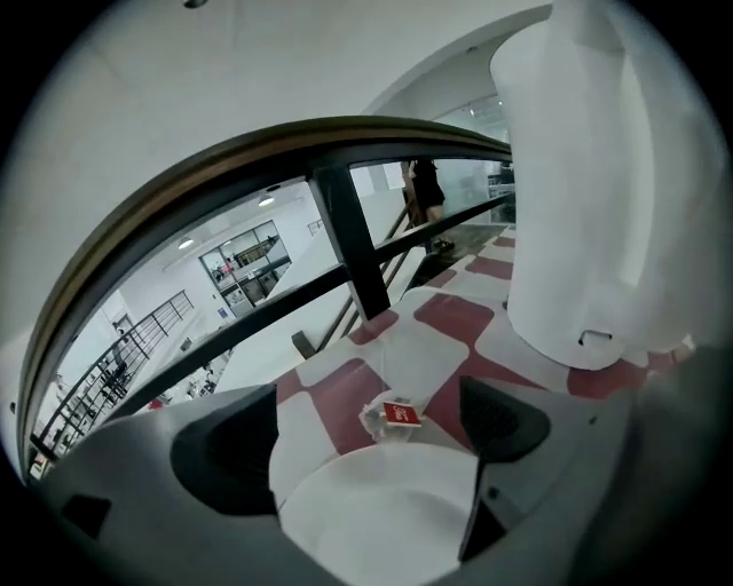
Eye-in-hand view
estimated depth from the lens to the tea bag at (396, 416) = 0.112m
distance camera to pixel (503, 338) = 0.141m
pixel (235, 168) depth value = 0.146m
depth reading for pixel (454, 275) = 0.265m
